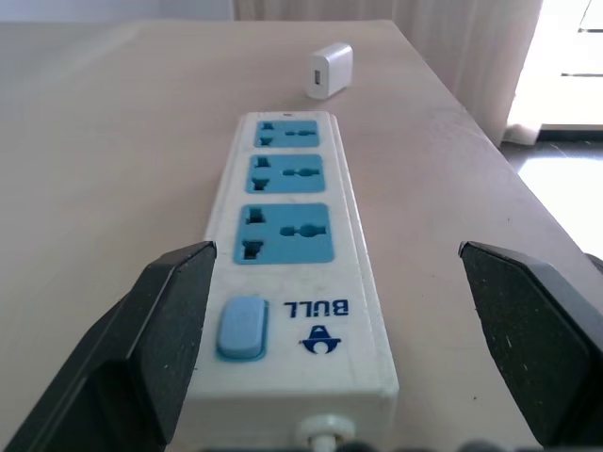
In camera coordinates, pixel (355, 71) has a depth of 37cm.
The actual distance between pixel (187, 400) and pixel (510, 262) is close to 8cm.
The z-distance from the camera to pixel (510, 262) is 8cm.
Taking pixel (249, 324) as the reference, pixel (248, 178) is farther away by 6cm.
